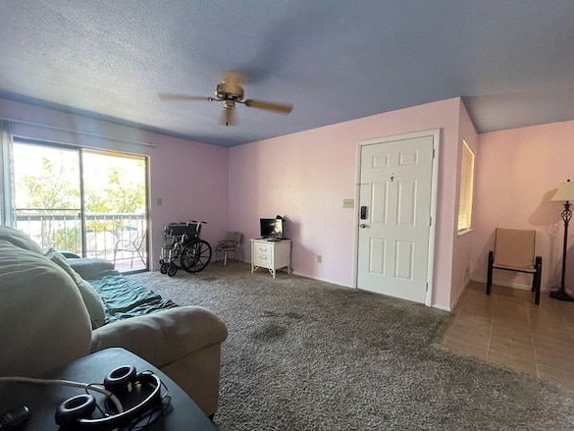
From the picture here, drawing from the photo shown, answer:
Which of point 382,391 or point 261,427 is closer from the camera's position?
point 261,427

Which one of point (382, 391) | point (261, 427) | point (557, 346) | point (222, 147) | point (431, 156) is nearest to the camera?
point (261, 427)

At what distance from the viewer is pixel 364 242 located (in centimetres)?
358

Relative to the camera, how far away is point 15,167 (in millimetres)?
3440

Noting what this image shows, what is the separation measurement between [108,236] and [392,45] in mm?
5327

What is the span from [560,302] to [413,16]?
12.5 ft

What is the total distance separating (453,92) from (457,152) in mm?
616

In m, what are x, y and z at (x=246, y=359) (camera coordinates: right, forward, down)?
(-0.30, 1.98, 1.10)

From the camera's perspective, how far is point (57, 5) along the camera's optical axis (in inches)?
66.9

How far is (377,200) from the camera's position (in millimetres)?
3447

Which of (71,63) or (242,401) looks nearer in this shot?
(242,401)

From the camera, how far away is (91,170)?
4.17 metres

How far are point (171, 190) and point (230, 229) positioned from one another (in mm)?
1414

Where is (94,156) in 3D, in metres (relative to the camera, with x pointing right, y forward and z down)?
(-2.97, 4.20, -0.91)

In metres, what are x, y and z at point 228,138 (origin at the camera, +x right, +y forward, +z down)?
(-1.07, 4.88, -1.39)

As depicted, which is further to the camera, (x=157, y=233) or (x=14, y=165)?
(x=157, y=233)

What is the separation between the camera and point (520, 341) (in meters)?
2.24

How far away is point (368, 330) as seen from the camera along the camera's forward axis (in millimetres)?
2450

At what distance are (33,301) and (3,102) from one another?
12.7 ft

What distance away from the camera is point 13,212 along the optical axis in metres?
3.33

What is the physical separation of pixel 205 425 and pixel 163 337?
72 centimetres

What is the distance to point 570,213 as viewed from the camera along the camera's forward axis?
339cm

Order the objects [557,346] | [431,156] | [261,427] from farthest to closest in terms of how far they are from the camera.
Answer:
[431,156]
[557,346]
[261,427]
